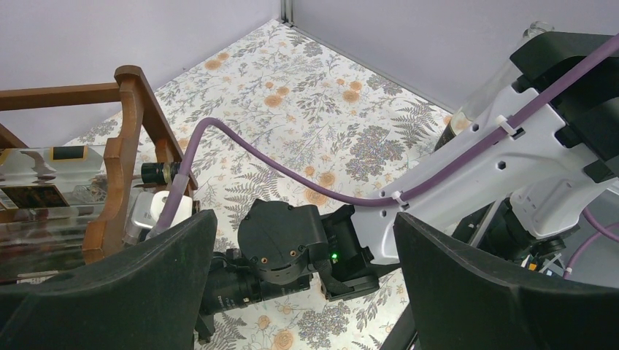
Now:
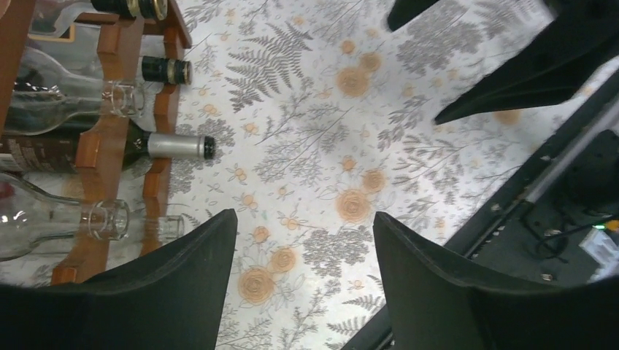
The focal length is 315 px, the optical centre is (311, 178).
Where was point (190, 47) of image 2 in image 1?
[197, 188]
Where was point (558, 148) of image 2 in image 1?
[476, 217]
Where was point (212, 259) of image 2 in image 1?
on the gripper
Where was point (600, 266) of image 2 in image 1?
hidden
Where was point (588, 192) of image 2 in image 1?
[500, 246]
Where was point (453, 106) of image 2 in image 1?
moved
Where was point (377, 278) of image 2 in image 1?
[360, 343]
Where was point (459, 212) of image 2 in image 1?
hidden
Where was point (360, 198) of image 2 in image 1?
hidden
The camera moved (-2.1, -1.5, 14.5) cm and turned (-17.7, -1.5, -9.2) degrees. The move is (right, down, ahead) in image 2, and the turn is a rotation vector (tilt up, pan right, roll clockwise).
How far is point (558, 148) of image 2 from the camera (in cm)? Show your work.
Match in image 1: (476, 217)
Lens distortion: small
Corrected for the turn = (476, 217) rotated by (17.7, 1.5, 9.2) degrees = (485, 146)
Parallax in x = 485 − 558 = -73 px
Pixels from centre = 485 − 311 = 174 px
Depth = (focal length × move right − pixels from centre × move ahead) ÷ parallax = (315 × (-2.1) − 174 × 14.5) ÷ (-73) = (-661.5 − 2523) ÷ (-73) = -3184.5 ÷ (-73) = 43.6 cm
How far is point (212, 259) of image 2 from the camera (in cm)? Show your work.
Match in image 1: it moves with the camera, so can't triangulate
Depth ≈ 10.8 cm
